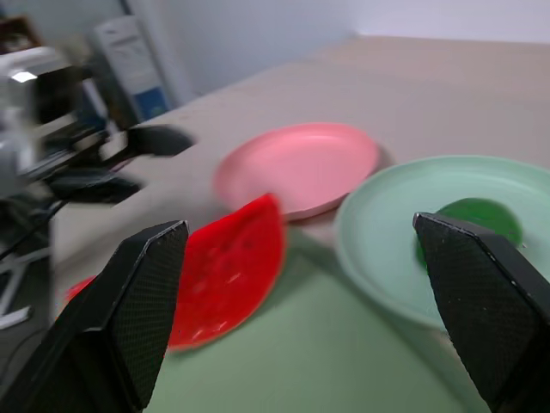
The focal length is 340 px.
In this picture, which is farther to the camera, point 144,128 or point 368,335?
point 144,128

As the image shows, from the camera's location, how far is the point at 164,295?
0.264 feet

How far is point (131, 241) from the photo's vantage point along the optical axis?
0.077m

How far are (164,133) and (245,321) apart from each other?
0.163 m

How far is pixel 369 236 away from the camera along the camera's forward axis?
28.4 cm

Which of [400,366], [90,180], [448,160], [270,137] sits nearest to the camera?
[400,366]

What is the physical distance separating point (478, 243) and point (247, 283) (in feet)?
0.606

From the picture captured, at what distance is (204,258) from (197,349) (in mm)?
73

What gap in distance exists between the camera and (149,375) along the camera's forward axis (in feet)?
0.233

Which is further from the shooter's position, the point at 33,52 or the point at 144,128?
the point at 144,128

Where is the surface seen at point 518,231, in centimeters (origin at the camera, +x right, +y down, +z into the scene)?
(15.4, 1.5, 20.7)

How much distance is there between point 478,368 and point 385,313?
6.52 inches

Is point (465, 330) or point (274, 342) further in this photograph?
point (274, 342)

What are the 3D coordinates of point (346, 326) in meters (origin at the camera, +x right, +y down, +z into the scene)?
(0.052, 0.082, 0.230)

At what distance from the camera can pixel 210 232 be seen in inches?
8.91

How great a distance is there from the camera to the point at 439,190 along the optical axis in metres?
0.308

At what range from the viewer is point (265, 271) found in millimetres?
246

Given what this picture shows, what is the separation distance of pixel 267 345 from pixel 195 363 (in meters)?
0.053

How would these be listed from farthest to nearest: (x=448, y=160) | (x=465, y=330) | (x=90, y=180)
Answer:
(x=448, y=160) → (x=90, y=180) → (x=465, y=330)

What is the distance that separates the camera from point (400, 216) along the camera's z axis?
0.970ft

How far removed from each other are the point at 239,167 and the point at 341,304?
24.7 centimetres

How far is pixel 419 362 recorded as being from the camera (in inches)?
7.84

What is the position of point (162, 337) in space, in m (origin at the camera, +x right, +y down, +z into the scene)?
(-0.025, 0.031, 0.079)
